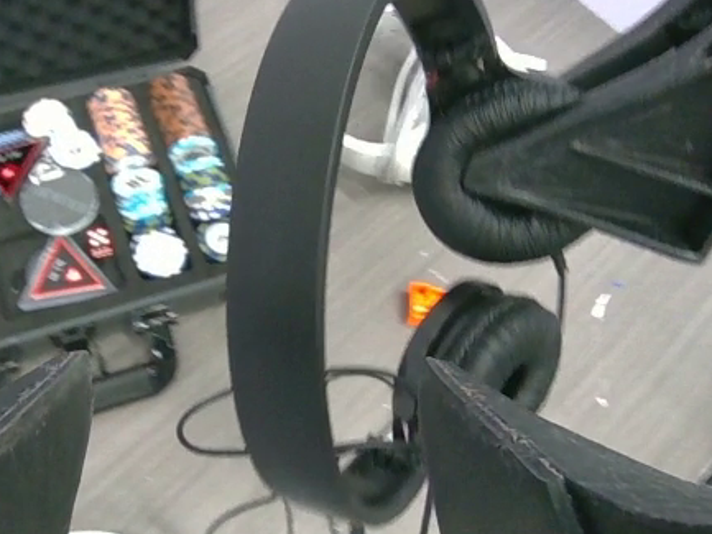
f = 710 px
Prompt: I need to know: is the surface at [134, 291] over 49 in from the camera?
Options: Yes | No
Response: No

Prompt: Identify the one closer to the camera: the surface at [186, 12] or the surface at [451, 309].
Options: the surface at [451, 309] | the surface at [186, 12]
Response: the surface at [451, 309]

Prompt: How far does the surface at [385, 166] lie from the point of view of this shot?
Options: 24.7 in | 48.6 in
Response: 24.7 in

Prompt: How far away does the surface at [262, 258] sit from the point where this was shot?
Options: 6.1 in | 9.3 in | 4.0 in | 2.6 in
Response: 6.1 in

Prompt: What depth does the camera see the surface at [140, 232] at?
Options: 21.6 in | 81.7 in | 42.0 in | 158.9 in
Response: 21.6 in

